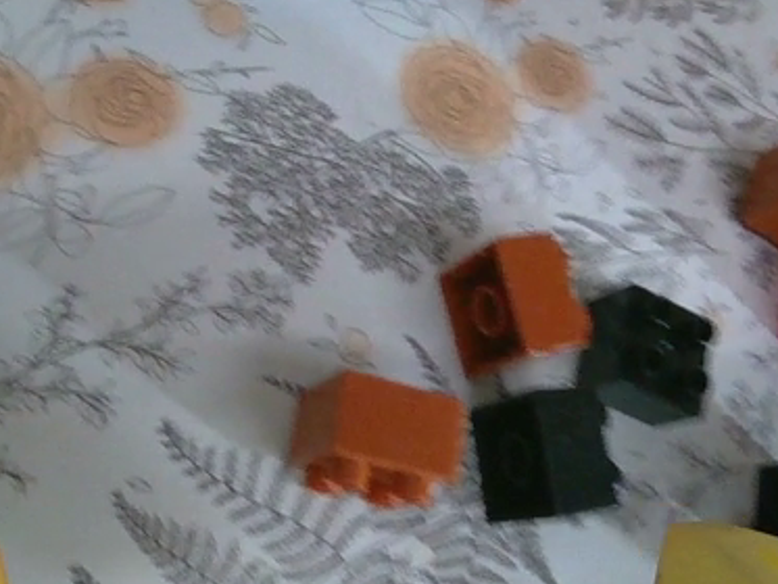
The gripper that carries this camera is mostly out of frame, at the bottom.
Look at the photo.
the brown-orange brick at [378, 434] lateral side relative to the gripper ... Right.
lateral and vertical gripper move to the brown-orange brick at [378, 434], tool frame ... Right: 0.5 inches / down: 1.5 inches.
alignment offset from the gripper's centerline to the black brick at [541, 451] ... Right: 2.1 inches / down: 2.1 inches.
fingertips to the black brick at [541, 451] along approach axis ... 3.5 inches.
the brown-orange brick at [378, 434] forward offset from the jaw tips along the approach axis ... 3.0 inches.
